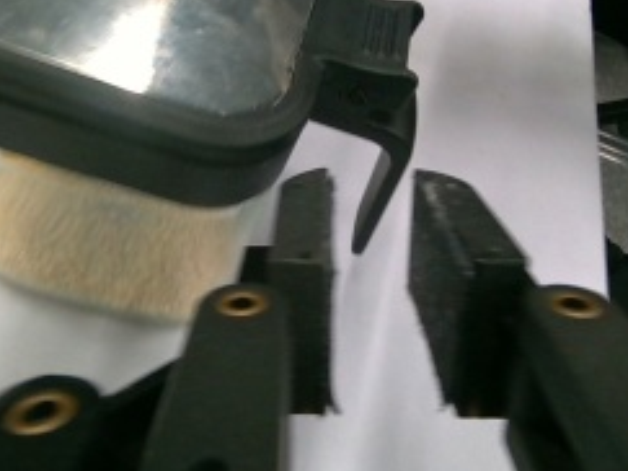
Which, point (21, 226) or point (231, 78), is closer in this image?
point (231, 78)

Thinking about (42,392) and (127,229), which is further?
(127,229)

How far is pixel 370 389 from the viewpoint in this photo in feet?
0.548

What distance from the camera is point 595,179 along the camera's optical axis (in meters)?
0.238

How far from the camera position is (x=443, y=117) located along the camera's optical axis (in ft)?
0.750

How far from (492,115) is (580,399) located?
0.650 ft

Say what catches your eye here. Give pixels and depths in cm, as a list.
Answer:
- black handle (376, 94): 11.4 cm
- jar (104, 16): 9.0 cm

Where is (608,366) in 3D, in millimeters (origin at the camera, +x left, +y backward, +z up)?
(-33, -63, -15)

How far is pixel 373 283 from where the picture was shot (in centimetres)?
18.4

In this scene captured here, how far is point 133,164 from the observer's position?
0.090 metres

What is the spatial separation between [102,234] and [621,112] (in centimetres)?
136.3

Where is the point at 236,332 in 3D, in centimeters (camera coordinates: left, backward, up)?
(0.9, -6.6, -1.1)

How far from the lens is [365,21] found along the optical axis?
114 mm

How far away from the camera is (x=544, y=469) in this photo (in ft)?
0.232

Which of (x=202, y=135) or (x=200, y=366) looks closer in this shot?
(x=200, y=366)

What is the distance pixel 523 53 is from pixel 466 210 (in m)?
0.205

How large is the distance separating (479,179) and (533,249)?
0.033 m

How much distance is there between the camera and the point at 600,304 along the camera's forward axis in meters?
0.075
